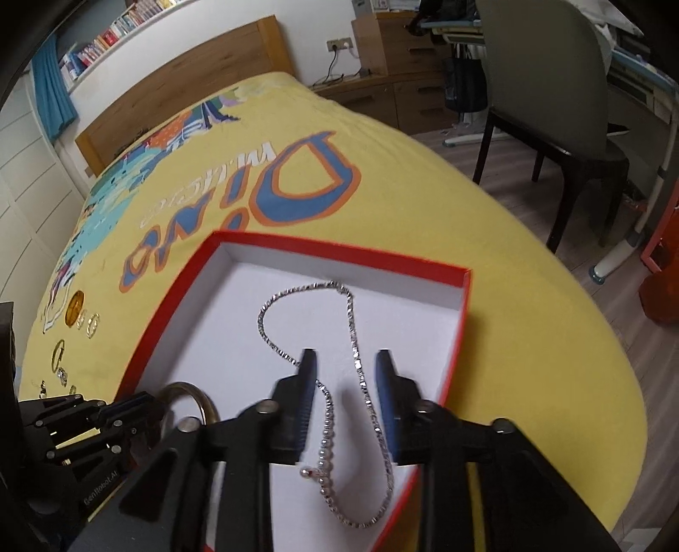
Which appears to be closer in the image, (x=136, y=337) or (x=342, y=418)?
(x=342, y=418)

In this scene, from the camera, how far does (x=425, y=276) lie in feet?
0.464

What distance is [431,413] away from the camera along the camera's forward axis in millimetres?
75

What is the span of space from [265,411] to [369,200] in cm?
21.2

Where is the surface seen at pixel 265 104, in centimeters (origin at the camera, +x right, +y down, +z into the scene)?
(-29.8, -68.5, 75.8)

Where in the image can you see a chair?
(547, 110)

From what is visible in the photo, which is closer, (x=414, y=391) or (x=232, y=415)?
(x=414, y=391)

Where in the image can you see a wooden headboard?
(191, 84)

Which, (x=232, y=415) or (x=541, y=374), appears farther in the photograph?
(x=232, y=415)

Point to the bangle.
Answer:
[200,394]

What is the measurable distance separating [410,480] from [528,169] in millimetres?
1466

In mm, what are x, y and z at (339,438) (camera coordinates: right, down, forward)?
(-4, 82, 128)

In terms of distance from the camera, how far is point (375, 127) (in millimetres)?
389

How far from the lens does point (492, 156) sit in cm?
109.9

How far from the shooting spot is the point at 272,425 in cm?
7.4

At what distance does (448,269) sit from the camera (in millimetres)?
130

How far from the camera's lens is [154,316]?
16.6 centimetres

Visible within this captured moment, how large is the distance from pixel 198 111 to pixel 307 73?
0.789 metres

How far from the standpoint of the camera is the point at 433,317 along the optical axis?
0.504 ft

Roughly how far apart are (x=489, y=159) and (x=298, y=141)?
1177 mm
